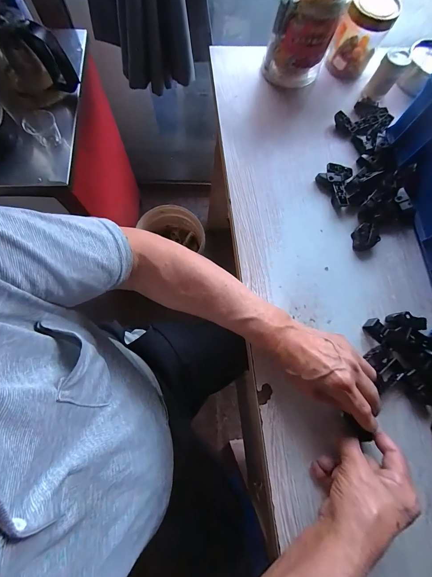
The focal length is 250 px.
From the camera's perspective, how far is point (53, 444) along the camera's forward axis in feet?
0.716

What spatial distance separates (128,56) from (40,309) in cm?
65.6

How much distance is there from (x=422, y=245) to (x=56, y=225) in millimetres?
521

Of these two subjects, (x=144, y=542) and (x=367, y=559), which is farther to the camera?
(x=144, y=542)

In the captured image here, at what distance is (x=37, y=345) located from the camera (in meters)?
0.230

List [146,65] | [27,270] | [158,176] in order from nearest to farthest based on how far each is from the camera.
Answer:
[27,270] < [146,65] < [158,176]

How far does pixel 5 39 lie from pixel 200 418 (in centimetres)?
122.8

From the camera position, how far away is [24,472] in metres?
0.186

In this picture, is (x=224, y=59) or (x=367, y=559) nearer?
(x=367, y=559)

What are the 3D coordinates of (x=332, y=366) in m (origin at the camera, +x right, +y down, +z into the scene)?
(0.132, 0.086, 0.294)

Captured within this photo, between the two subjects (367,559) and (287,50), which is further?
(287,50)

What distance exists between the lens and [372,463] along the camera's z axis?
0.316m

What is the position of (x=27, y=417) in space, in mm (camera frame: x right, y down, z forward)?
(-140, 94, 193)

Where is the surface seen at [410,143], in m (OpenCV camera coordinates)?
(0.328, -0.247, 0.411)

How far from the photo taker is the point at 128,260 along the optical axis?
293 mm

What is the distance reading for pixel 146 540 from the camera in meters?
0.316

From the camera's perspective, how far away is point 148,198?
1203 mm

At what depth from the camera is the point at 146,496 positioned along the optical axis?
12.50 inches

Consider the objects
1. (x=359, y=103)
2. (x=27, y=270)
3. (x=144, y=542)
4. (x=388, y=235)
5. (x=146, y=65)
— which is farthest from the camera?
(x=146, y=65)

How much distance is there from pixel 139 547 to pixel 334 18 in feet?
2.532

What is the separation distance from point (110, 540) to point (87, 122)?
36.94 inches

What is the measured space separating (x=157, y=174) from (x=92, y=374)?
109.5cm

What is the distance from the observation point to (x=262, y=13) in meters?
0.790
